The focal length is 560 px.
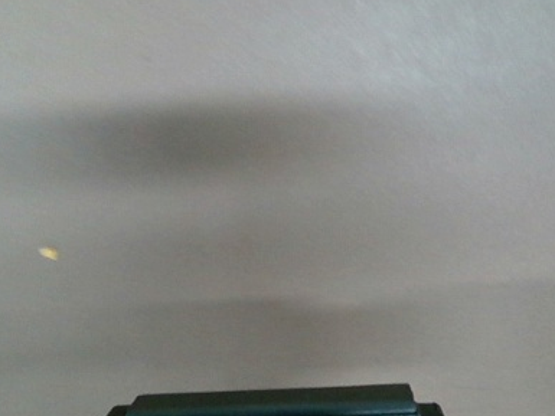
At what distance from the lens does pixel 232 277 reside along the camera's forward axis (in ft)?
0.783

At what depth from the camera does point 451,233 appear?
0.747 feet

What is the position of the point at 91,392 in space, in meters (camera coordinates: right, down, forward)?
(-0.084, 0.083, 0.255)

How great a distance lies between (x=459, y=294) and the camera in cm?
23.3

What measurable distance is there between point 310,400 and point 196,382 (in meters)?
0.127

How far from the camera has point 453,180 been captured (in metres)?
0.223

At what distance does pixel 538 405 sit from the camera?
0.788 feet

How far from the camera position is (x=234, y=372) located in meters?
0.248

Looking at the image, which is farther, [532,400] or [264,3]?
[532,400]

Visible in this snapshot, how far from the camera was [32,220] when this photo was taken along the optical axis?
0.240m

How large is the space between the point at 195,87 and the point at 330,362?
0.130m

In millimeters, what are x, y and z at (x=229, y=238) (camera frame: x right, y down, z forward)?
(-20, 13, 235)

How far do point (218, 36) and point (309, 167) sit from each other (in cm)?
6.2

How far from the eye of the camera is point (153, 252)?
0.239 metres

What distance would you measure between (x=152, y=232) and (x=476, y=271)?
0.450 feet

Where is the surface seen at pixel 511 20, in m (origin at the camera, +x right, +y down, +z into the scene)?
(0.089, -0.072, 0.208)

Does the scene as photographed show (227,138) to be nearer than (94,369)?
Yes

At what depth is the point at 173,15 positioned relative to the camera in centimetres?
21.8

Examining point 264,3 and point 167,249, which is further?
point 167,249

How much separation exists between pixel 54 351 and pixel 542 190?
0.221 metres
